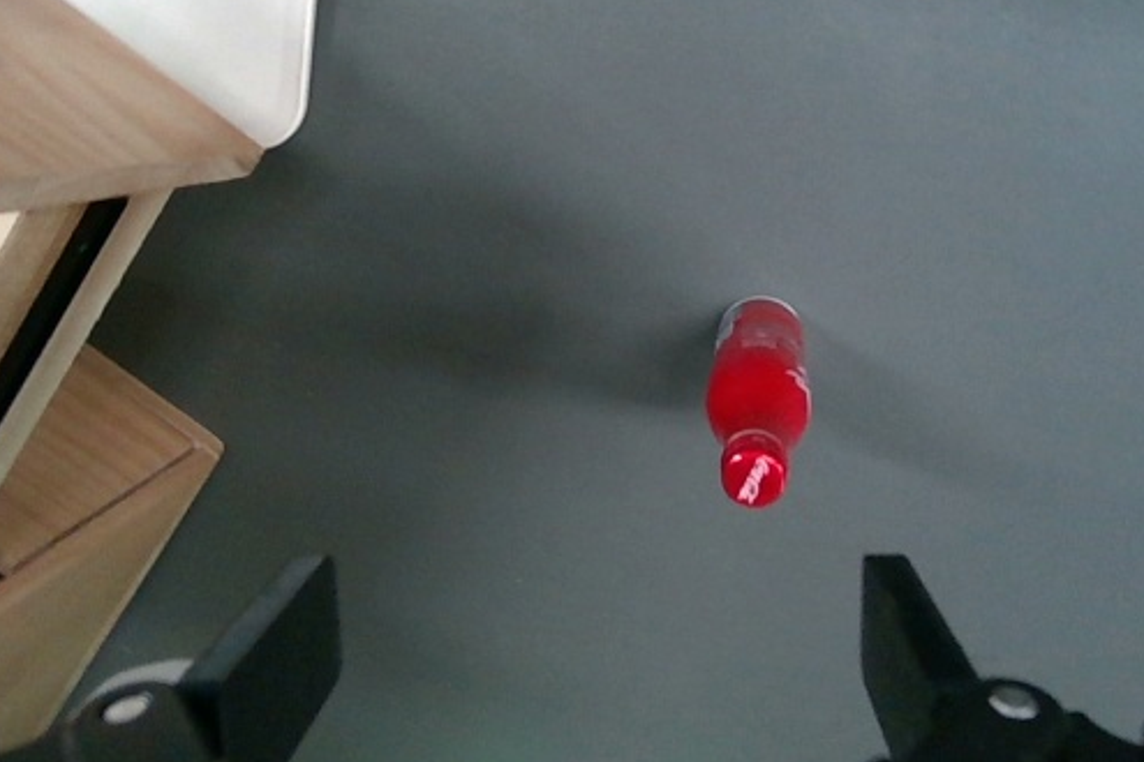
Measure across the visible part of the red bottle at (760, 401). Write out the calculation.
True size ~ 5.1 cm
Endpoints: (706, 401), (812, 401)
Apparent size = 812 - 706 = 106 px
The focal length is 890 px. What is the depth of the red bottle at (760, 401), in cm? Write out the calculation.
Distance = focal length * true size / apparent size = 890 * 5.1 / 106 = 42.8 cm
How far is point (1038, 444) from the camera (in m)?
0.548
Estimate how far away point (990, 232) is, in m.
0.521
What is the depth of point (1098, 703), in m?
0.584
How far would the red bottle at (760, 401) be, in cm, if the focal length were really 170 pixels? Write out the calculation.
Distance = focal length * true size / apparent size = 170 * 5.1 / 106 = 8.2 cm
